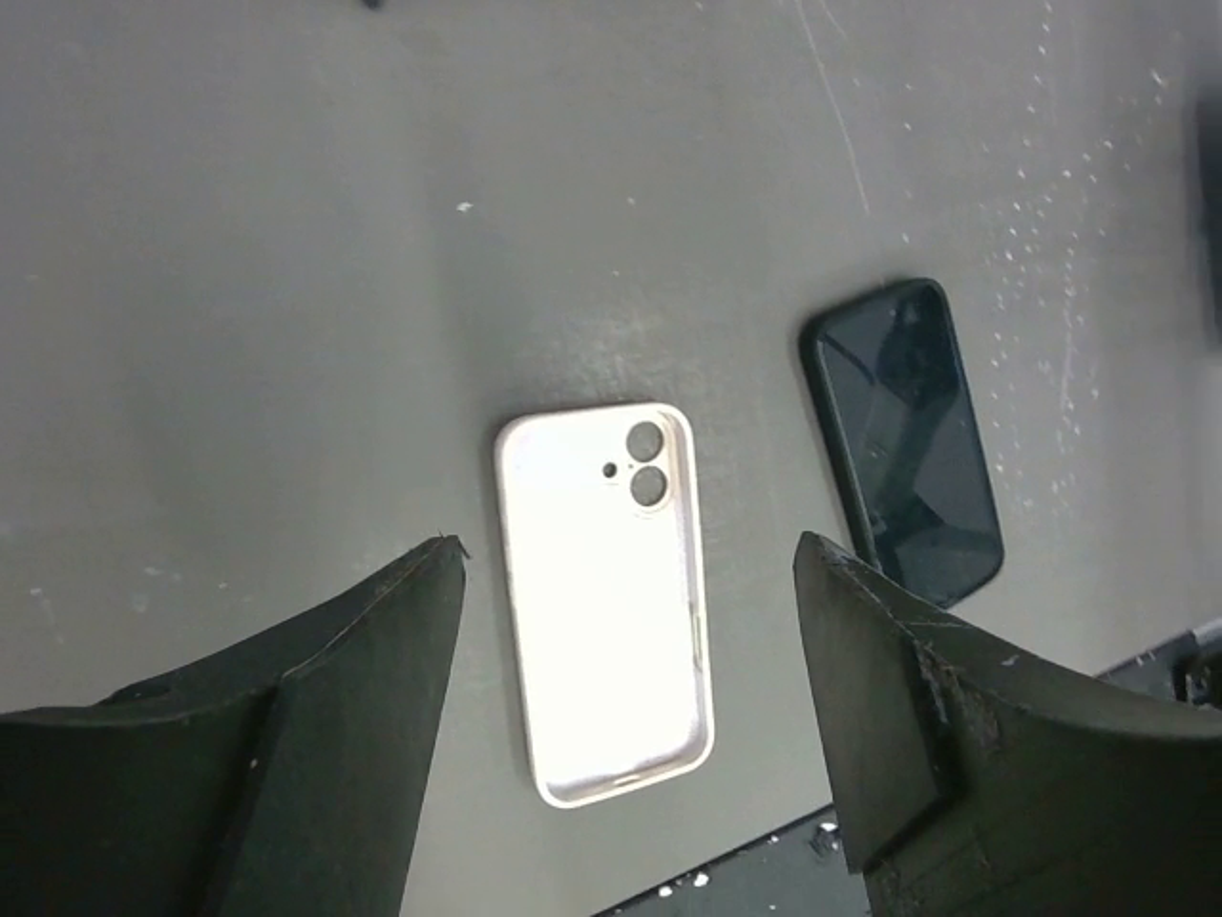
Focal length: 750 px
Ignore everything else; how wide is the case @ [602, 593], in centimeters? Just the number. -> 7.9
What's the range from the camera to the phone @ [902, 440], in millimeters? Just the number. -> 328
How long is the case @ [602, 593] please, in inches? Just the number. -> 6.2
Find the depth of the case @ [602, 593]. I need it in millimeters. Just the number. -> 293
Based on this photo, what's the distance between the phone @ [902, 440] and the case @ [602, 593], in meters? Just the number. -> 0.149
